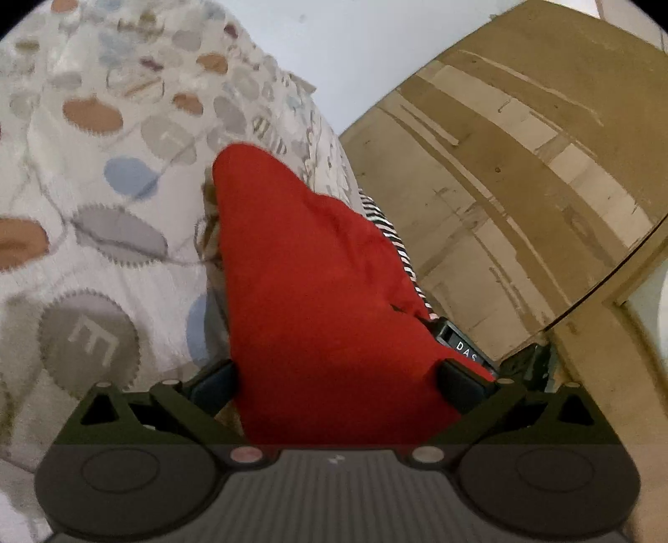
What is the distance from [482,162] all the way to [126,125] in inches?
41.40

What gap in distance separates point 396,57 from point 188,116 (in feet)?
4.708

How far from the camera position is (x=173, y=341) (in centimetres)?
15.3

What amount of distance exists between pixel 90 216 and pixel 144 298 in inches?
2.50

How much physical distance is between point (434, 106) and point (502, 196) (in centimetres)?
59.8

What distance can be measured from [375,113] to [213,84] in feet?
4.098

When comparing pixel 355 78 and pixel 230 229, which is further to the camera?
pixel 355 78

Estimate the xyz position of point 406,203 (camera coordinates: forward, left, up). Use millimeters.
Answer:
(1100, -252, 322)

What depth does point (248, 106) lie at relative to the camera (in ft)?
1.388

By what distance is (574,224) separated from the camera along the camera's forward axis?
0.682 m

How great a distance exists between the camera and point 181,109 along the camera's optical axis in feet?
0.898

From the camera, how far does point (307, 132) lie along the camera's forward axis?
0.571 metres

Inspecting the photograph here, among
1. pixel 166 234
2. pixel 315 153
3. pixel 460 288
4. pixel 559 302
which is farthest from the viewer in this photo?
pixel 460 288

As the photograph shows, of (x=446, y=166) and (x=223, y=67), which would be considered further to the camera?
(x=446, y=166)

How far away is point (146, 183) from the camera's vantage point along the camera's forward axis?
189mm

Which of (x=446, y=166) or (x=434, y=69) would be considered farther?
(x=434, y=69)

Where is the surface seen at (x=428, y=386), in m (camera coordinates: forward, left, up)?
(0.136, -0.042, -0.045)

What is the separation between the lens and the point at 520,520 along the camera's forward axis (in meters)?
0.034

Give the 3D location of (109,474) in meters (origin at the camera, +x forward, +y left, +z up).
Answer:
(0.041, 0.046, -0.037)

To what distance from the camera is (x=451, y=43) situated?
1184 mm

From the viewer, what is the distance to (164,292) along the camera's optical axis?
0.164 m

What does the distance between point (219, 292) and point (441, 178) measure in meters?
1.027

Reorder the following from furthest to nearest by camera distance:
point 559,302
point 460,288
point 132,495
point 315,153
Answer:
point 460,288, point 559,302, point 315,153, point 132,495
